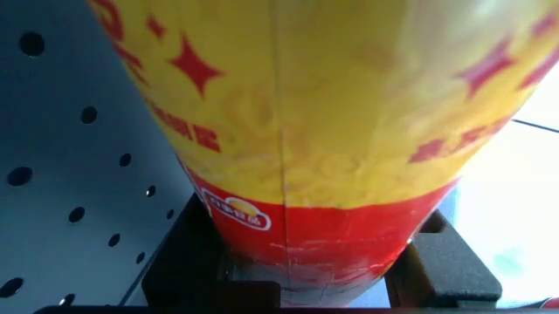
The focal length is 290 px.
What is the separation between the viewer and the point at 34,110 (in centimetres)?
7.7

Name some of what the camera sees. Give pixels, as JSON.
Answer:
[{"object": "can", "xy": [332, 131]}]

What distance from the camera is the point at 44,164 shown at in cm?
8.3

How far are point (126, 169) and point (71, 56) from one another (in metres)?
0.046

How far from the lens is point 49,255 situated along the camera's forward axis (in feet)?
0.309

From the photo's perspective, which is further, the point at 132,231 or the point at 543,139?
the point at 543,139

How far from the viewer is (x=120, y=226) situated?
4.72 inches

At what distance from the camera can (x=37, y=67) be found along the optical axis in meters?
0.075

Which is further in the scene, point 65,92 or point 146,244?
point 146,244

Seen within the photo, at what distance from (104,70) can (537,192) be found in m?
0.302

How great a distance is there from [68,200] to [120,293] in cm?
6.2

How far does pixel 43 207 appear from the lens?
0.287 ft

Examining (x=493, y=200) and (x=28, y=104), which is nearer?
(x=28, y=104)

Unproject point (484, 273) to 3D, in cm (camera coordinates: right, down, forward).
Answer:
(4.8, 2.7, 6.8)

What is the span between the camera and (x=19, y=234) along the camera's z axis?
84 millimetres

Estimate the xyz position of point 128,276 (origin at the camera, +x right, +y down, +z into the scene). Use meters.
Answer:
(-0.070, 0.055, 0.134)

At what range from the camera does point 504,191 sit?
0.232 metres
